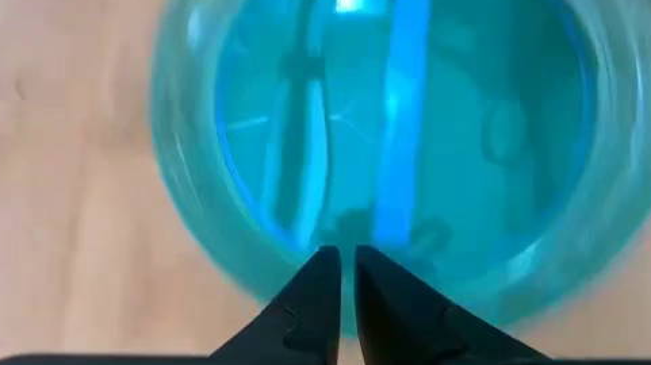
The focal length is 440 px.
1. Guess how far the spot at pixel <213, 338> is from the lens. Report lengths in inches. Digits only.
5.5
2. What's the range from the camera to the spot at pixel <283, 135>? Report lengths in inches. Digits only.
5.6
3. Tell me the distance from the viewpoint to the spot at pixel <4, 10>. Report lengths in inches. Digits only.
6.4
4. What is the depth value of the spot at pixel <383, 111>? Report lengths in inches. Digits only.
5.6
5. Between the spot at pixel <213, 338> and the spot at pixel <283, 135>, how far is it? Report lengths in inches. Digits only.
2.7
6. The spot at pixel <578, 257> is how far from the camera? Report lengths in inches. Digits only.
5.3
7. Quick check: how far is the spot at pixel <578, 257> from the spot at pixel <589, 192>? Report lengths in inches. Digits only.
0.8
8. What's the z-distance of the spot at pixel <314, 207> from the camera? Report lengths in inches. Digits only.
5.5
